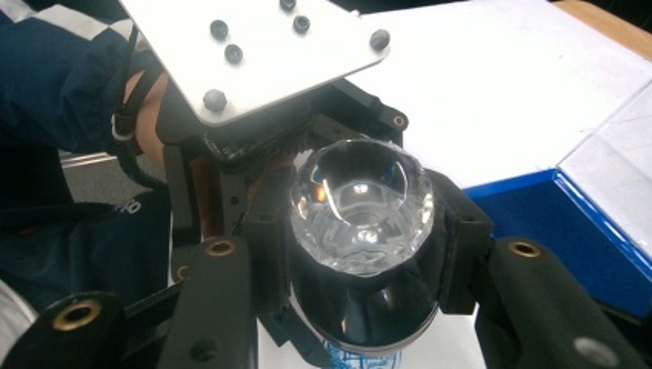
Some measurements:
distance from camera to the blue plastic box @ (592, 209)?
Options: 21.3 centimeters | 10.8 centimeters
21.3 centimeters
